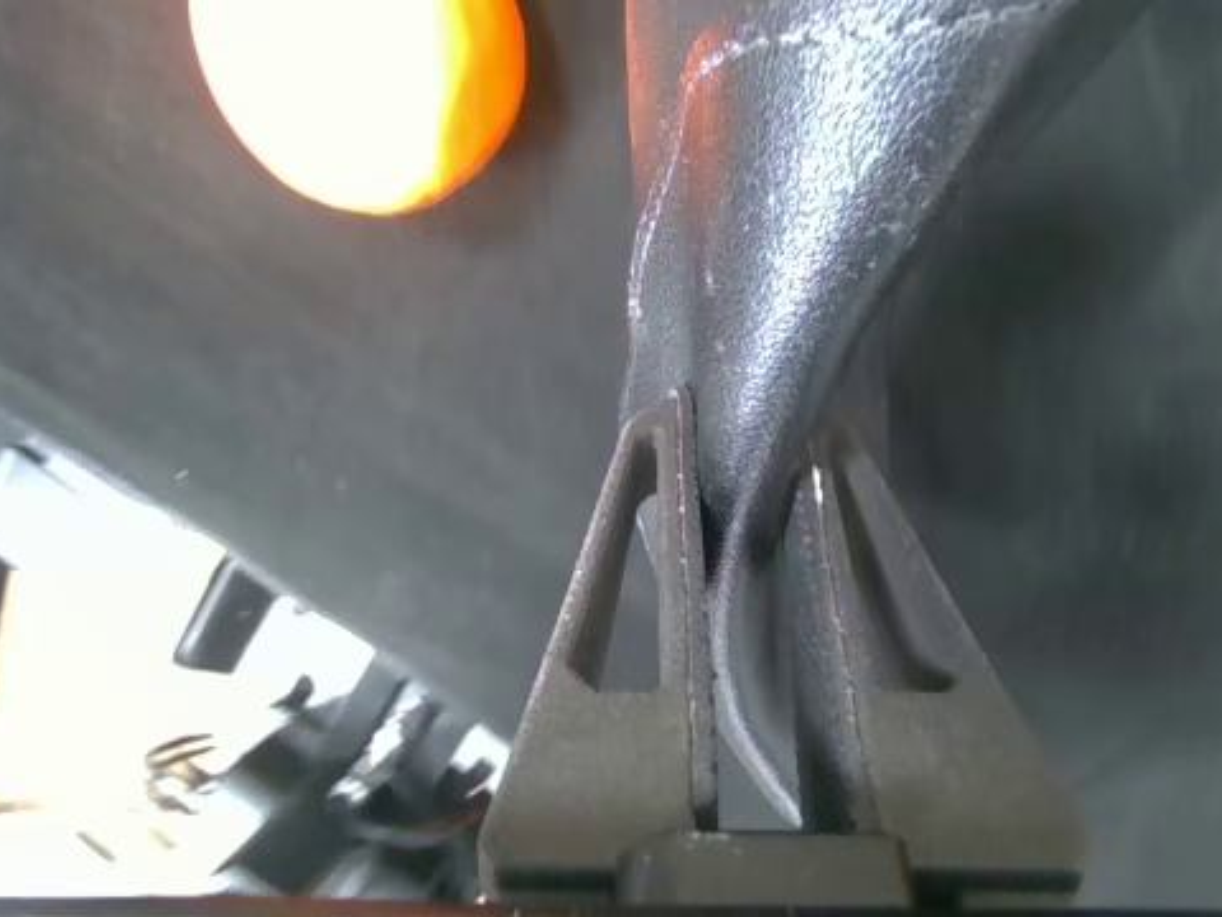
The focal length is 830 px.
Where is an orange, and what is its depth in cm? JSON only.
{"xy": [360, 92], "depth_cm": 18.2}
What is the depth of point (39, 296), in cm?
33.1
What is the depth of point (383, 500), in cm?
32.2
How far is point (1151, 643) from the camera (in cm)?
23.6
